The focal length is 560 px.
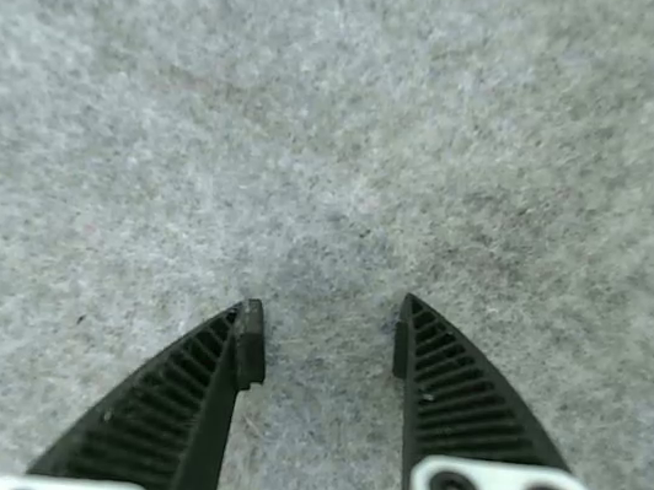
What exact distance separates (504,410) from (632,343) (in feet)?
0.192

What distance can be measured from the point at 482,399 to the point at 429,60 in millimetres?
66

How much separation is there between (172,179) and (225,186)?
0.036 feet

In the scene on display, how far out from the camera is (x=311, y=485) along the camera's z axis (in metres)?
0.134

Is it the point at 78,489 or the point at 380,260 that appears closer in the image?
the point at 78,489

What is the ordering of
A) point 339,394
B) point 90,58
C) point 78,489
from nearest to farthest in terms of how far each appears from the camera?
point 78,489 < point 90,58 < point 339,394

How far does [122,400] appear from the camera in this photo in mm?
92

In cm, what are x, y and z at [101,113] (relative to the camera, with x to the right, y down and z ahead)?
(-4.6, -2.7, 11.1)

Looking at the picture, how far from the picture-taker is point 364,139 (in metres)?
0.117

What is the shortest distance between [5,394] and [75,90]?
6.9 cm

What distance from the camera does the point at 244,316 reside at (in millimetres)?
115

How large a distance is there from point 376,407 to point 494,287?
0.038 meters

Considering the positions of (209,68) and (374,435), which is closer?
(209,68)

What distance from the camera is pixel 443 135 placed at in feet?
0.389

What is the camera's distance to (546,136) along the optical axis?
0.121 meters

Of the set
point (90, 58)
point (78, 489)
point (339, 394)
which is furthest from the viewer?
point (339, 394)

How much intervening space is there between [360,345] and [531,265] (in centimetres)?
4.1

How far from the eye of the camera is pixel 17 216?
0.114 metres

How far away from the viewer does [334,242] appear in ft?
0.398

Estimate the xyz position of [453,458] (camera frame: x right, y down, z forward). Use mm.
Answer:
(18, 30, 83)

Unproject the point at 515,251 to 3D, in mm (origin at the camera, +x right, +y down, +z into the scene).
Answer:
(41, 1, 126)

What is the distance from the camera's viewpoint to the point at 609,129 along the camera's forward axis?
0.122m

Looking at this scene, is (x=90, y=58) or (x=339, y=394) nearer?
(x=90, y=58)
